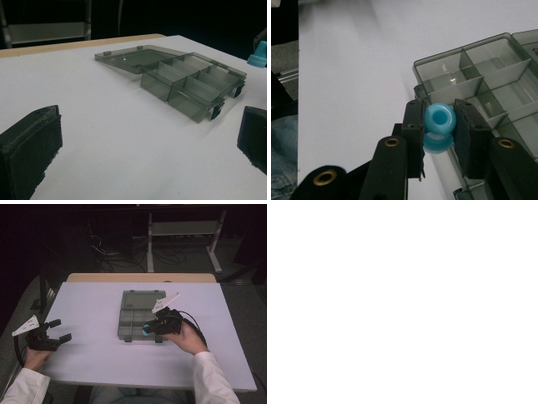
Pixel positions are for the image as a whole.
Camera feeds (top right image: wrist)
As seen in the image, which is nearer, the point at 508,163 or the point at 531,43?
the point at 508,163

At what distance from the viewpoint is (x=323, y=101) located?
10.32 inches

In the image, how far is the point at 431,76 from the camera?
0.808ft

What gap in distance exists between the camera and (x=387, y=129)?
0.226 m

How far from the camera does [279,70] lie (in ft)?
4.253

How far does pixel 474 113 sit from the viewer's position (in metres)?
0.078

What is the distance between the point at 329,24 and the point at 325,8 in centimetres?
5.3

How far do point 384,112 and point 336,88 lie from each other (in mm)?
87

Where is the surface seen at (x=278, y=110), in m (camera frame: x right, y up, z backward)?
(-0.324, -0.027, -0.495)

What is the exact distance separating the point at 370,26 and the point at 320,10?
125 mm

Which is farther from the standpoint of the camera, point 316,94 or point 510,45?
point 316,94

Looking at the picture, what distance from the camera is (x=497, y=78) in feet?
0.681

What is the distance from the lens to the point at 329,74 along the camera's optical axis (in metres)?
0.286

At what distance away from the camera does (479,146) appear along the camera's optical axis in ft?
0.222

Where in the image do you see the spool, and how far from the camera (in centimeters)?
(440, 121), 8.6 centimeters

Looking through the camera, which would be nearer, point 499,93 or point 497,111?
point 497,111

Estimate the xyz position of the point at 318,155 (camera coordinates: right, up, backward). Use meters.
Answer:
(-0.101, -0.066, -0.224)

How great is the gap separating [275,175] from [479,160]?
348 mm
